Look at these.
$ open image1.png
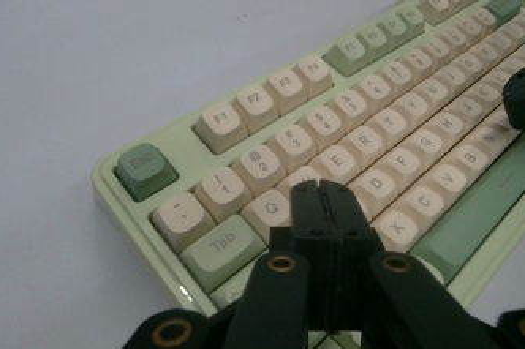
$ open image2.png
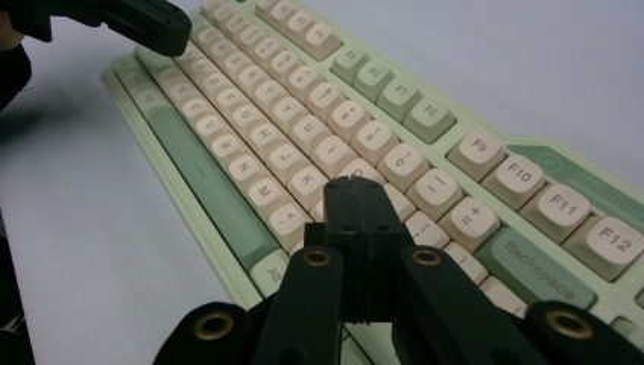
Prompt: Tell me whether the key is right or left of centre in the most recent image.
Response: right

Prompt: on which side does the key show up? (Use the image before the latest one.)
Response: left

